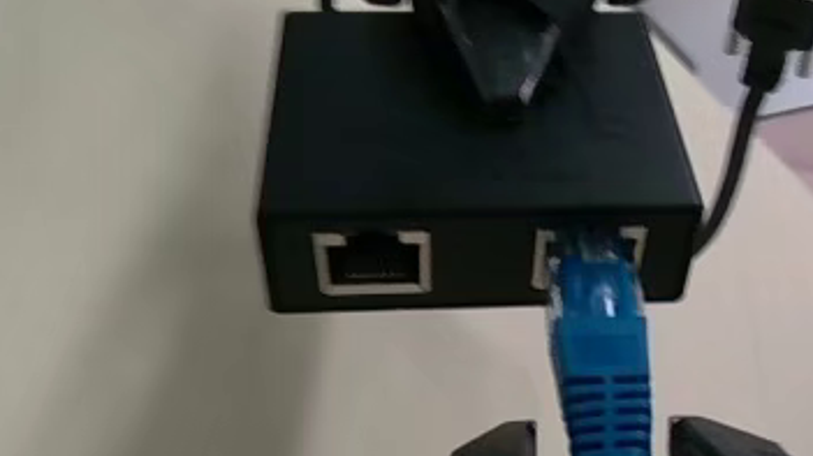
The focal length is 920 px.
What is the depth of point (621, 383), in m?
0.109
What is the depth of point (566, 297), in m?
0.120
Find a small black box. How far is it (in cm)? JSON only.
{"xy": [399, 202], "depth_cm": 12.4}
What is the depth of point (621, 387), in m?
0.108
